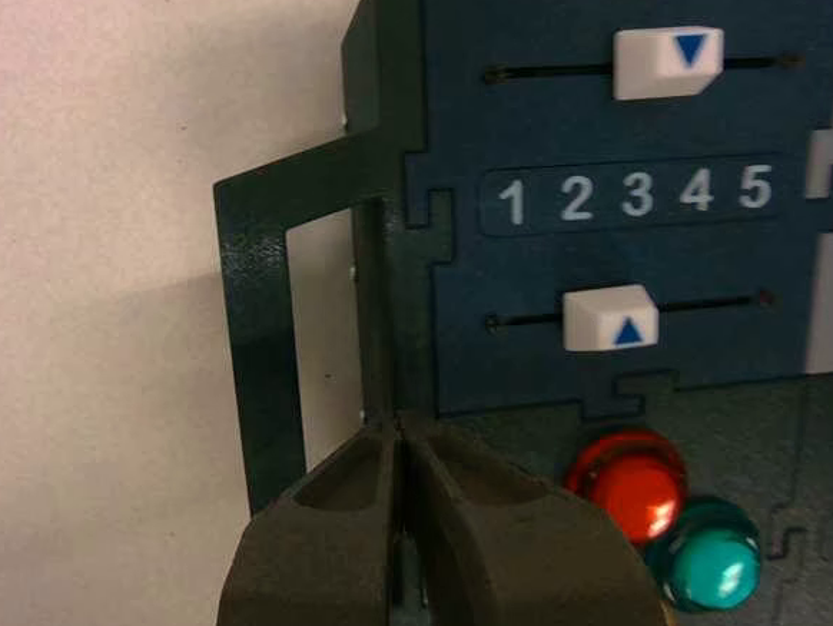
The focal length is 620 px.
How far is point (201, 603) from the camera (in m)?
0.255
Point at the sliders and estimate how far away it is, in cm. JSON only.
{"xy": [609, 320], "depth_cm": 13.6}
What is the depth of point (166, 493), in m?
0.241
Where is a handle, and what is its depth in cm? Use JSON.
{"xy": [268, 341], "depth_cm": 14.4}
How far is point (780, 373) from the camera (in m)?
0.161
